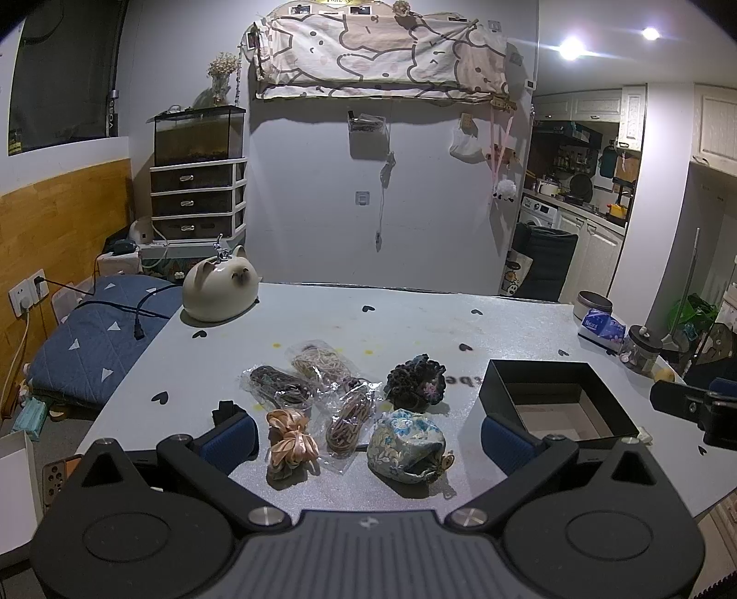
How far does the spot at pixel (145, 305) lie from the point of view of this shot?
83.3 cm
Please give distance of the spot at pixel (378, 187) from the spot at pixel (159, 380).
110.4 cm
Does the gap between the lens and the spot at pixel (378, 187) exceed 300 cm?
no
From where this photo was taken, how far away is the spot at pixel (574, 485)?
8.0 cm
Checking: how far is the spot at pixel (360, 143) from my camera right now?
117.2 cm
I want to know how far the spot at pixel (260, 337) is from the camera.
61.6 cm
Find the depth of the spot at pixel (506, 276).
155.3 cm
